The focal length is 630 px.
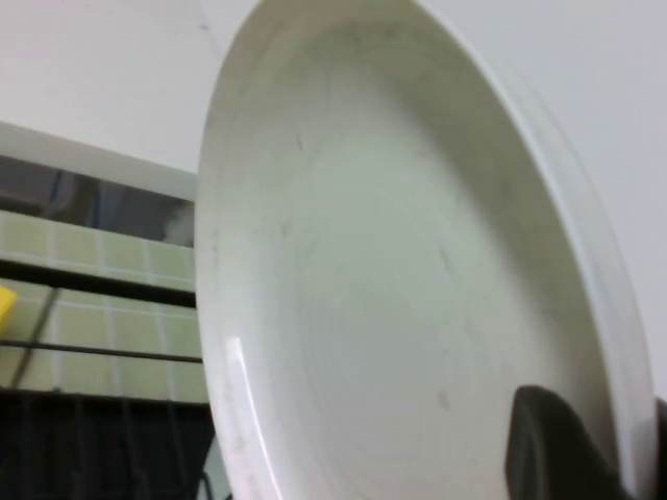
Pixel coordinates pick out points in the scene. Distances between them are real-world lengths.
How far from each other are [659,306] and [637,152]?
8.6 centimetres

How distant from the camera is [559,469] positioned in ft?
0.285

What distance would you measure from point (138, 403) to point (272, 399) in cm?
19.2

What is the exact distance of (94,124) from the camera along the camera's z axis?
61.6cm

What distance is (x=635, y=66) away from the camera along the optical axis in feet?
1.165

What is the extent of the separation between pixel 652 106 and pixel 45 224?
0.455m

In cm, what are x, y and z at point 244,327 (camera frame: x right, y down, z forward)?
(-3.6, 2.6, 25.8)

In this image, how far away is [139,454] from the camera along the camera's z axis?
0.382m

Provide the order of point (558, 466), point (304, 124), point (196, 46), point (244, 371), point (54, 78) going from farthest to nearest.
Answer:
point (196, 46)
point (54, 78)
point (244, 371)
point (304, 124)
point (558, 466)

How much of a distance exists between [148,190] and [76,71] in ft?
0.544

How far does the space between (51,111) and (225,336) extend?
43.8cm

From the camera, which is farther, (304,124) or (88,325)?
(88,325)

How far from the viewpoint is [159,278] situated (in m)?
0.547

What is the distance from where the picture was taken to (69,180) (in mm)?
638

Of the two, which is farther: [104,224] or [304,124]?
[104,224]

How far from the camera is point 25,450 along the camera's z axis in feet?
1.143

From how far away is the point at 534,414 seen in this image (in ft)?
0.337

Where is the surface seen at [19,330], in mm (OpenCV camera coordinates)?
(-210, 45, 429)

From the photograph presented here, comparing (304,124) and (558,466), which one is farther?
(304,124)

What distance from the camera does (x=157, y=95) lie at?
2.396ft

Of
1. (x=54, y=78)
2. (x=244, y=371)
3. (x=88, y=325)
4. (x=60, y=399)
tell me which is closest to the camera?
(x=244, y=371)

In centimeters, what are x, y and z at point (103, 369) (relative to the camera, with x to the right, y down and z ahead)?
(-15.7, 7.3, 43.8)

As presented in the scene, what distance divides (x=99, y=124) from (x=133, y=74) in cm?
14.8
